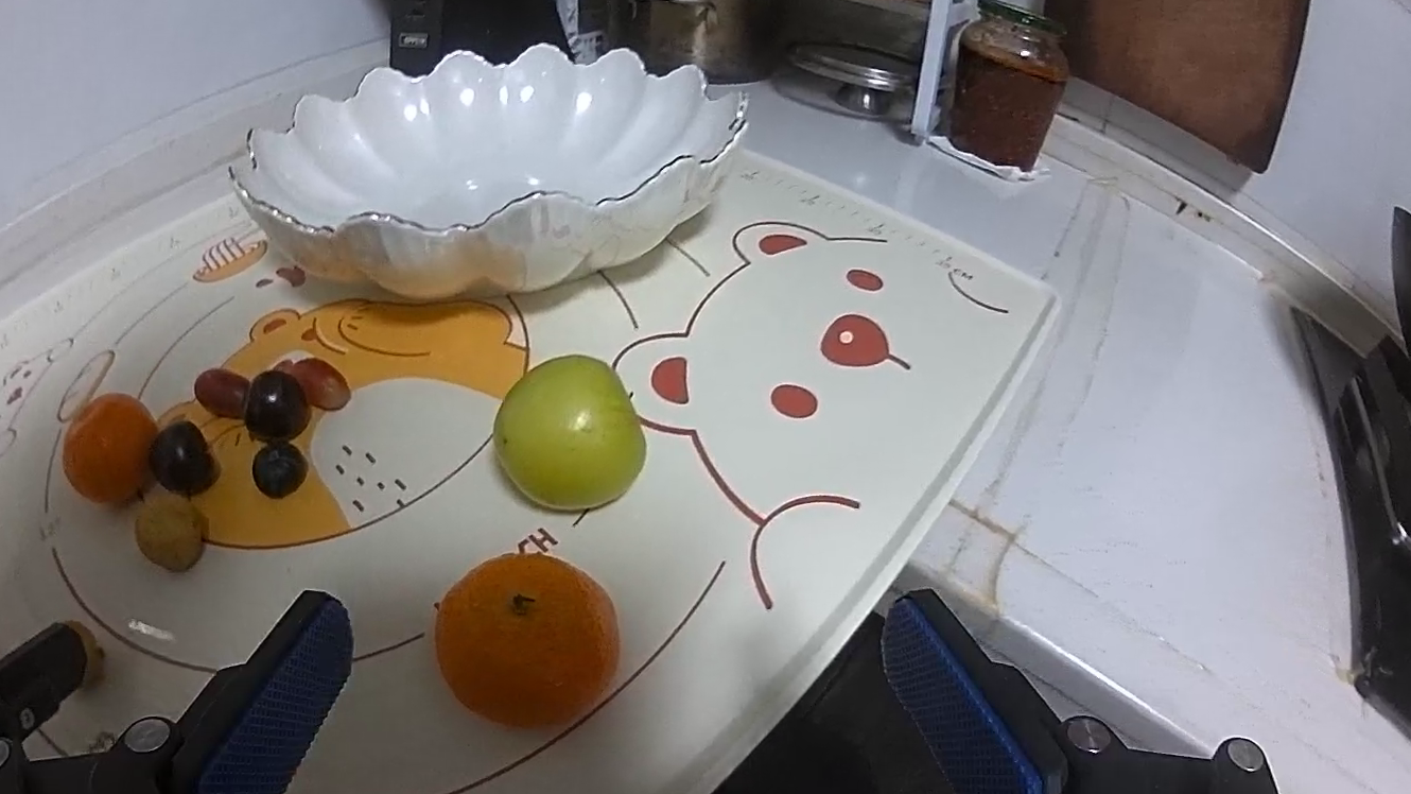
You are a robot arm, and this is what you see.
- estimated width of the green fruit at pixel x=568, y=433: 43 mm
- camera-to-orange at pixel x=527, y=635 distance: 146 mm
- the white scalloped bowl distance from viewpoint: 405 mm
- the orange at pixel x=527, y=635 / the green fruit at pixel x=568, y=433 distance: 64 mm
